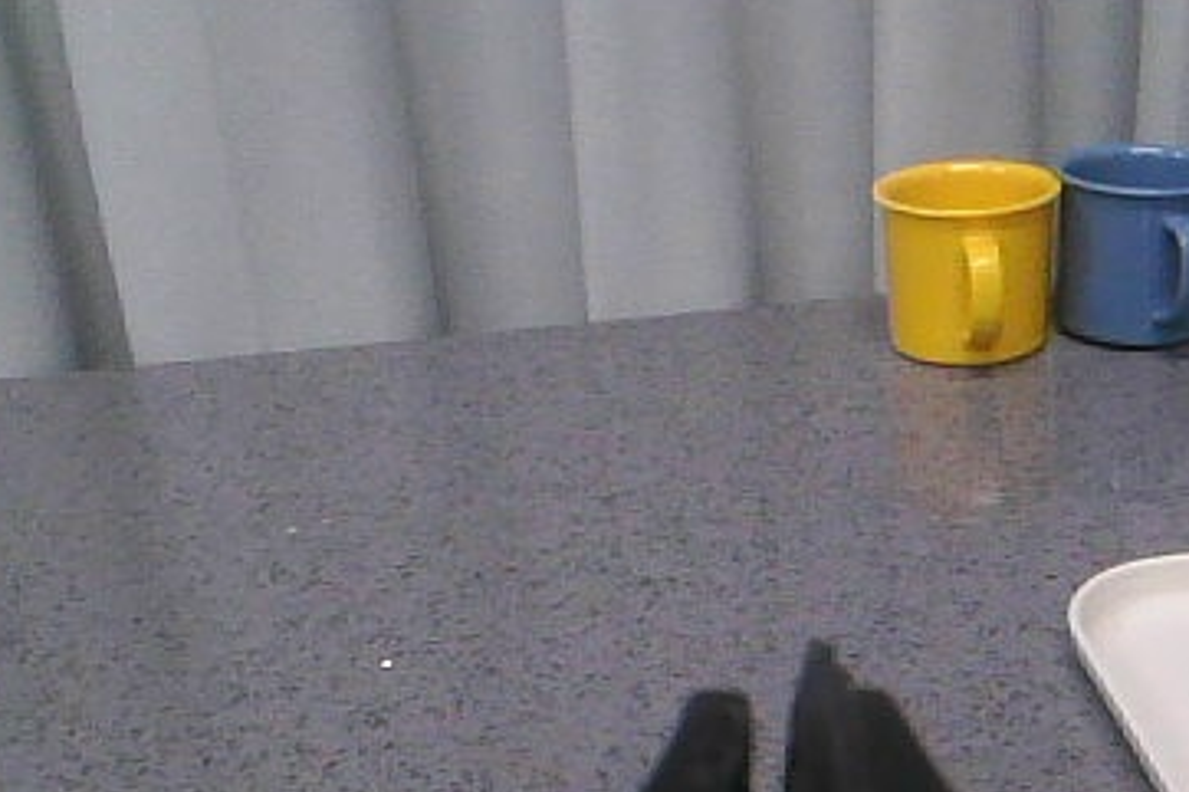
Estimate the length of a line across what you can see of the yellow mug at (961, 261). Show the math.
Real size ≈ 6.5 cm
Edges: (888, 261), (1049, 261)
Apparent size = 1049 - 888 = 161 px
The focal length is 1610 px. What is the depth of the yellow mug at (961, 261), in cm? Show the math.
Depth = focal length × real size / apparent size = 1610 × 6.5 / 161 = 65.0 cm
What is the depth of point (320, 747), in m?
0.433
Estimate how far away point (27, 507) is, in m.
0.586
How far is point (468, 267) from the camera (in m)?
0.732
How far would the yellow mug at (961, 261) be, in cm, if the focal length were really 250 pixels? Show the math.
Depth = focal length × real size / apparent size = 250 × 6.5 / 161 = 10.1 cm
